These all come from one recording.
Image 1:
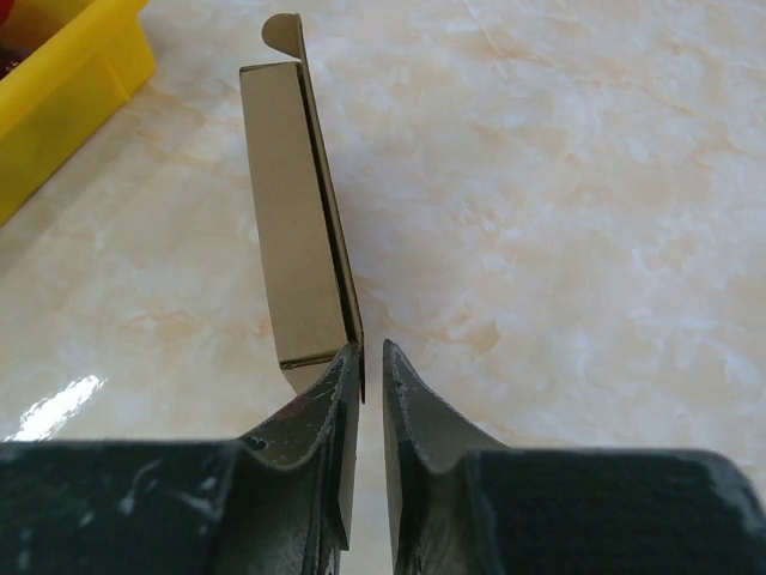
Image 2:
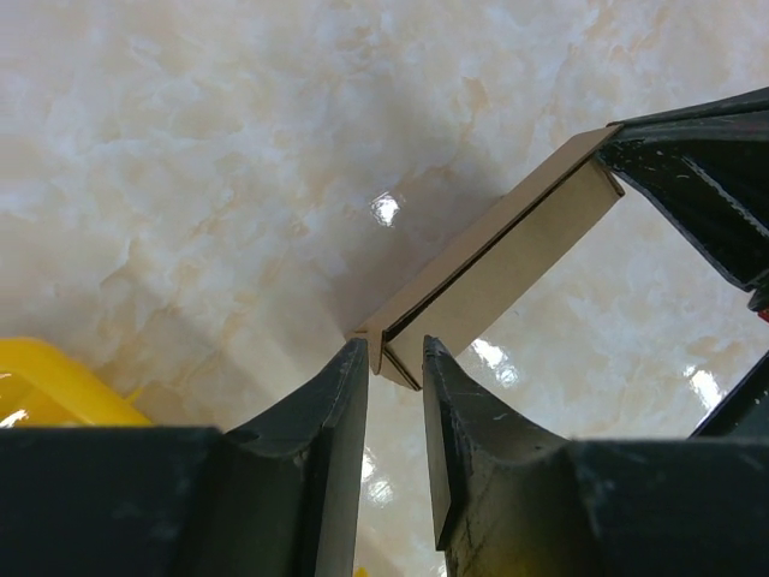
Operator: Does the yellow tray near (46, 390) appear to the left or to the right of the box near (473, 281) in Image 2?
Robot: Left
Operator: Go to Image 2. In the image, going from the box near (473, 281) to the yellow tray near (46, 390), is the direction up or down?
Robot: Down
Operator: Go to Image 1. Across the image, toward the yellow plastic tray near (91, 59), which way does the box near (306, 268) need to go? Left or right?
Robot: Left
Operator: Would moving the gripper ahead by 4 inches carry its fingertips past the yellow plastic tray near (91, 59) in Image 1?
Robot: Nope
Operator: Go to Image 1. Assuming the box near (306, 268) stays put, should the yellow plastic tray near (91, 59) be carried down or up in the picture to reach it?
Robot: Down
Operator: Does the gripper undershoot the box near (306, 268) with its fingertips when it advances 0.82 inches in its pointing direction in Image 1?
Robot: Yep
